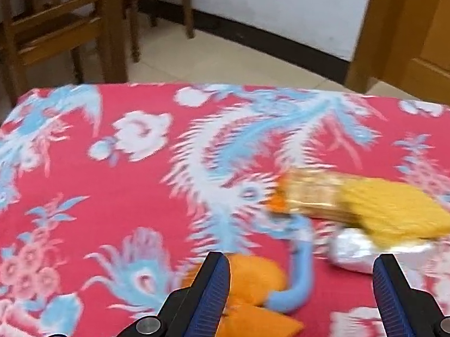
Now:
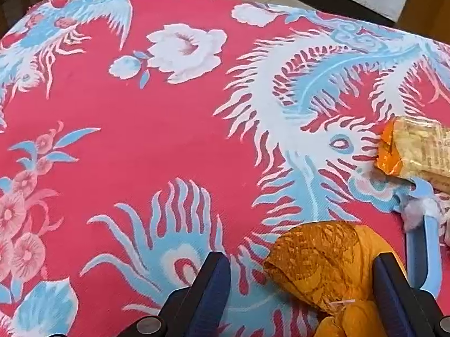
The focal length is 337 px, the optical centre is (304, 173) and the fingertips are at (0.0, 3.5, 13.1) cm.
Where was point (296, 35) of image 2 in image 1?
[224, 111]
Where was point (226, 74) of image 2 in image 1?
[170, 150]
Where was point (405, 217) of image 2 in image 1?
[289, 242]
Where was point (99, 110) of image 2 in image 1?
[85, 183]
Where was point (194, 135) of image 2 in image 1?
[148, 197]
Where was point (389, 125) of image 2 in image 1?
[285, 175]
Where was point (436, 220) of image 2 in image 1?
[311, 243]
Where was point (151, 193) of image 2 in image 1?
[123, 237]
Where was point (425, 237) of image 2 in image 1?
[300, 256]
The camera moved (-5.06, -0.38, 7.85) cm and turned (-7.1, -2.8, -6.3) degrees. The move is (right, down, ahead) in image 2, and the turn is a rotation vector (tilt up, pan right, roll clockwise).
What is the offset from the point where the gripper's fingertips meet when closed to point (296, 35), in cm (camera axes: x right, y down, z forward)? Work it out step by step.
Match in image 1: (224, 111)
Lens distortion: too large to triangulate
Estimated depth: about 25.0 cm
Right of the camera: about -0.6 cm
Down from the camera: about -10.9 cm
From the fingertips = (right, down, depth) - fingertips = (-0.6, -10.9, 25.0) - (0.0, 3.5, 13.1) = (-0.6, -14.4, 11.9) cm
Would the fingertips close on that exact spot? no
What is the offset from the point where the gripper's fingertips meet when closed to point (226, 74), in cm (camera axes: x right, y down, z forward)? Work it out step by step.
Match in image 1: (170, 150)
Lens distortion: too large to triangulate
Estimated depth: about 20.3 cm
Right of the camera: about -4.9 cm
Down from the camera: about -6.3 cm
From the fingertips = (right, down, depth) - fingertips = (-4.9, -6.3, 20.3) - (0.0, 3.5, 13.1) = (-4.9, -9.8, 7.2) cm
Would the fingertips close on that exact spot? no
